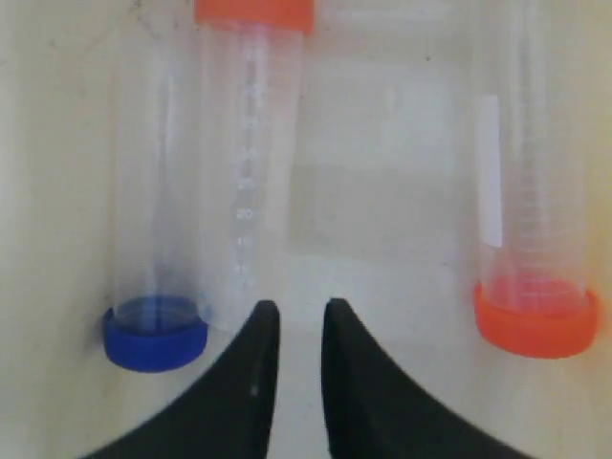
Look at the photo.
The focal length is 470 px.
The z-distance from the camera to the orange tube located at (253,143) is 0.165 metres.
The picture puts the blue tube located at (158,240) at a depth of 0.174 metres.
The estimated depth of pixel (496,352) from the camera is 0.171 metres.
